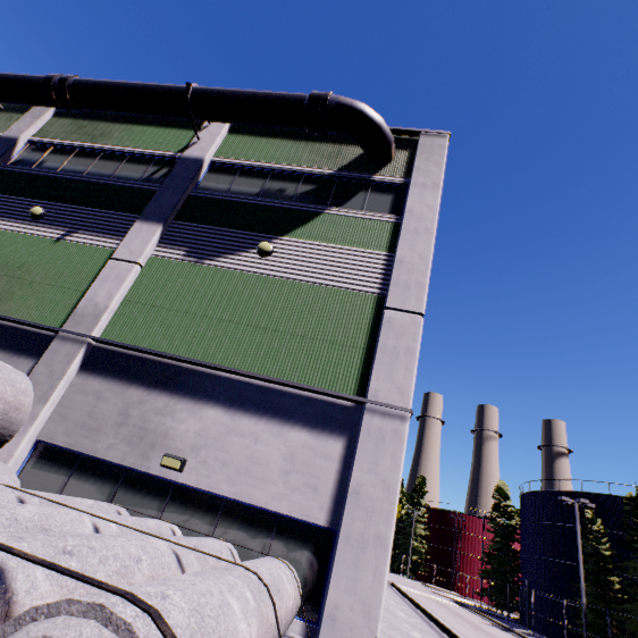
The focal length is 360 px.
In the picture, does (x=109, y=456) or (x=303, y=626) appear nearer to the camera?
(x=303, y=626)

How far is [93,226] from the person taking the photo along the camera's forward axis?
1159cm

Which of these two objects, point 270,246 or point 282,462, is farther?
point 270,246

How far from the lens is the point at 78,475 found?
7.69m

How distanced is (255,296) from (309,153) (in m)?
6.22

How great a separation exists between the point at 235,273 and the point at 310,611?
7.87 meters

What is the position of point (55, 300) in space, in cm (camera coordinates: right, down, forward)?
(-743, -52, 1009)

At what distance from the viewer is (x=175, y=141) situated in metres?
13.8

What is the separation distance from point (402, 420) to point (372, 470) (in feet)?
3.94

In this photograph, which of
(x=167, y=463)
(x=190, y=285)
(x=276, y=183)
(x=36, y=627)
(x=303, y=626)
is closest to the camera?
(x=36, y=627)

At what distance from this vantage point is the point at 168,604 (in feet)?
6.44

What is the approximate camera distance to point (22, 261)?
10.9m

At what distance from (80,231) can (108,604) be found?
12.6 metres

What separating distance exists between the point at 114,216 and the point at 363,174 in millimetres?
8284

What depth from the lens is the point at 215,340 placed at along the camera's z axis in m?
9.13

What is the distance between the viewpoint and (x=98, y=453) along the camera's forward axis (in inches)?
307

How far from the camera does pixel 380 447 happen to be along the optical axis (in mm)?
7347

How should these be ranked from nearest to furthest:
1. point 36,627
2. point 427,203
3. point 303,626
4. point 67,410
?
point 36,627 → point 303,626 → point 67,410 → point 427,203

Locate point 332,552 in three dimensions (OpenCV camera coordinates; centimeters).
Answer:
(24, 434, 667)

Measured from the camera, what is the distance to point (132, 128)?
1441 cm

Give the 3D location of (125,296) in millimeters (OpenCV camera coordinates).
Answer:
(-5386, -610, 10016)

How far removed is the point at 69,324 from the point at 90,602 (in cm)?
957

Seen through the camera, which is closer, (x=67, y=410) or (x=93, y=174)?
(x=67, y=410)
